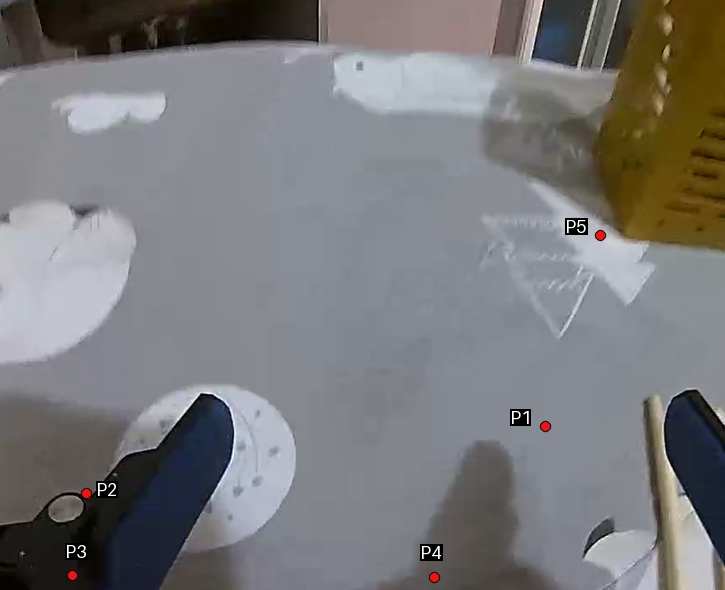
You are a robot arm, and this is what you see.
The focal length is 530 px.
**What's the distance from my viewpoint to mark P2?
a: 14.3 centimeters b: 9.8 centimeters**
a

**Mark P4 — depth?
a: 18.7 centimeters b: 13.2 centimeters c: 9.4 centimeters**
b

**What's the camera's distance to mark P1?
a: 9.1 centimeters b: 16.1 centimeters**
b

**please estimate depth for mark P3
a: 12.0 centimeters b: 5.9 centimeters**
b

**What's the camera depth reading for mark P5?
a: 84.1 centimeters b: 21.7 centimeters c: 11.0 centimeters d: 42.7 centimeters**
b

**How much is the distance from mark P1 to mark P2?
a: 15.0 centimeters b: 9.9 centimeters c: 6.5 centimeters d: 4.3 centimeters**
a

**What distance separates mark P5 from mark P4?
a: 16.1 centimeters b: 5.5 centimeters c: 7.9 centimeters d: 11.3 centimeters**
a

